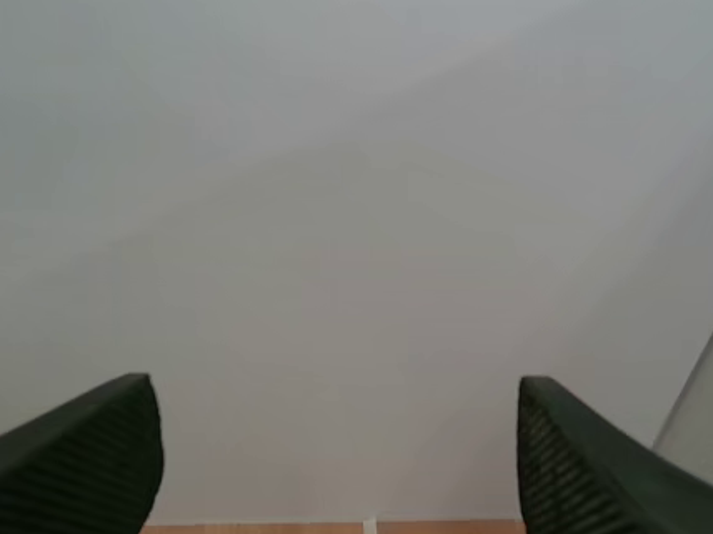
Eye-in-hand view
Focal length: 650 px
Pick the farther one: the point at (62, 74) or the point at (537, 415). point at (62, 74)
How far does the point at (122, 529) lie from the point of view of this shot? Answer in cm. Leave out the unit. 10.6
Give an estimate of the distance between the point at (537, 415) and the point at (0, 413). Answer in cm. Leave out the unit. 46.8
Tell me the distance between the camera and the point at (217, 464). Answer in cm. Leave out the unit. 53.7
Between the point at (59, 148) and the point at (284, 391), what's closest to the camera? point at (59, 148)
